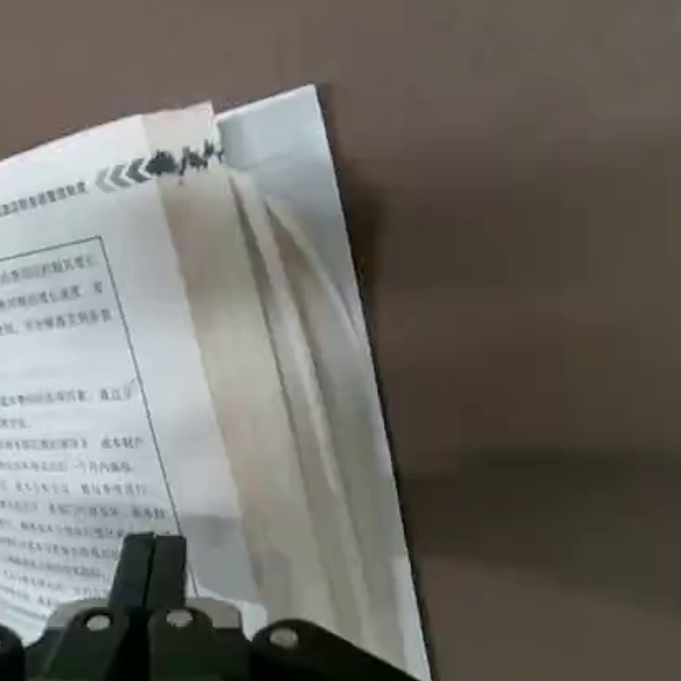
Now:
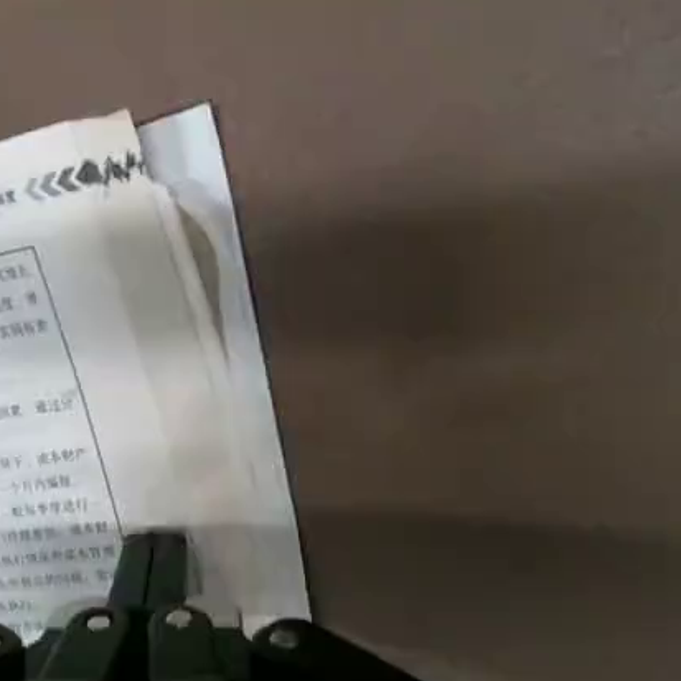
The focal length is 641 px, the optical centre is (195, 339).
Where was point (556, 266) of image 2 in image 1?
[635, 229]
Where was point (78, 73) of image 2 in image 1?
[187, 62]
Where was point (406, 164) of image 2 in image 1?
[496, 139]
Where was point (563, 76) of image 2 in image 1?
[648, 57]
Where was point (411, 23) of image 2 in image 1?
[504, 12]
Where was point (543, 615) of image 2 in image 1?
[615, 541]
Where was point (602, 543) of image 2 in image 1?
[673, 476]
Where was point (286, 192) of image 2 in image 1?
[382, 166]
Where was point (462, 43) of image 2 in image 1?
[552, 29]
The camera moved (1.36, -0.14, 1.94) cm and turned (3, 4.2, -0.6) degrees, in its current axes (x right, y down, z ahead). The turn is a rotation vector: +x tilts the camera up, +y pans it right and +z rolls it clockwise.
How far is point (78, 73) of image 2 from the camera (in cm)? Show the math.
Same point in image 1: (187, 62)
Lens distortion: small
Without the rotation = (187, 62) rotated by (-3, -4.2, 0.6) degrees = (143, 100)
Disparity in x = 143 − 78 = 65 px
Pixels from centre = 143 − 195 = -52 px
Depth = (focal length × move right − pixels from centre × move ahead) ÷ disparity = (641 × 1.36 − (-52) × 1.94) ÷ 65 = (871.76 − (-100.88)) ÷ 65 = 972.64 ÷ 65 = 15.0 cm
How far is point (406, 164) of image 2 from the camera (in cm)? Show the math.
Same point in image 1: (496, 139)
Lens distortion: small
Without the rotation = (496, 139) rotated by (-3, -4.2, 0.6) degrees = (438, 184)
Disparity in x = 438 − 406 = 32 px
Pixels from centre = 438 − 195 = 243 px
Depth = (focal length × move right − pixels from centre × move ahead) ÷ disparity = (641 × 1.36 − 243 × 1.94) ÷ 32 = (871.76 − 471.42) ÷ 32 = 400.34 ÷ 32 = 12.5 cm
